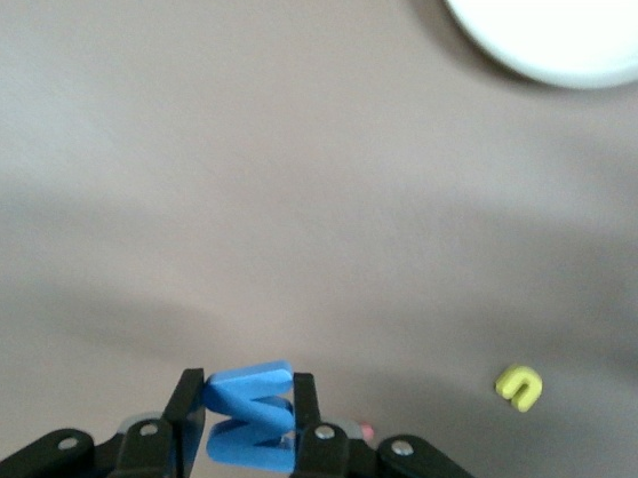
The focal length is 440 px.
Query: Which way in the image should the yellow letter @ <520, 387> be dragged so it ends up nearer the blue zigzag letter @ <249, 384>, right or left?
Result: left
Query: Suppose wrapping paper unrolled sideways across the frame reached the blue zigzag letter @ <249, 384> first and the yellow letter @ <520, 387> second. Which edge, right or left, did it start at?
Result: left
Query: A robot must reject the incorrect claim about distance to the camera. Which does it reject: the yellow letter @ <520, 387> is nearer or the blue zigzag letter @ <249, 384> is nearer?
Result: the yellow letter is nearer
